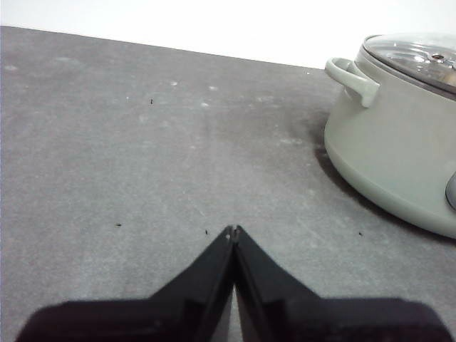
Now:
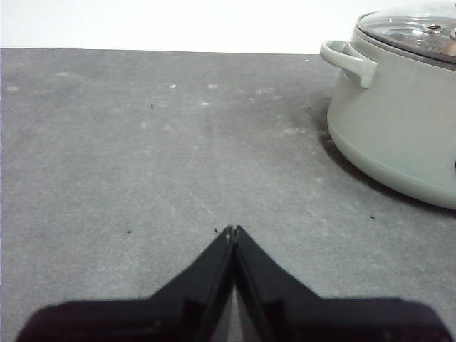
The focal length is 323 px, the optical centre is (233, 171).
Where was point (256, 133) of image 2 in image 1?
[253, 140]
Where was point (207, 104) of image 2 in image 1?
[207, 105]
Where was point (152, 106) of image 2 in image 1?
[151, 101]
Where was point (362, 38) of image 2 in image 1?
[367, 58]
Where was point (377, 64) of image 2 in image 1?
[379, 85]
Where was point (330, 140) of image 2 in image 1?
[325, 154]
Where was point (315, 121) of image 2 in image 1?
[312, 134]
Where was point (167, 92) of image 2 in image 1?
[167, 89]
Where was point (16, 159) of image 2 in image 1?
[9, 140]
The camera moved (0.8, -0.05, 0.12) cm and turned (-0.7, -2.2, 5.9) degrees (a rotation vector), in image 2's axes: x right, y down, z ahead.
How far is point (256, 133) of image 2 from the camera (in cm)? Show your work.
Same point in image 1: (253, 140)
Lens distortion: small
Corrected for the turn = (253, 140) rotated by (0.7, 2.2, -5.9) degrees = (262, 133)
Shift in x = 262 − 256 = 6 px, too small to triangulate
Depth by eye ≈ 41.9 cm
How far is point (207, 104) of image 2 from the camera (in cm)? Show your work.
Same point in image 1: (207, 105)
Lens distortion: small
Corrected for the turn = (207, 105) rotated by (0.7, 2.2, -5.9) degrees = (213, 103)
Shift in x = 213 − 207 = 6 px, too small to triangulate
Depth by eye ≈ 48.4 cm
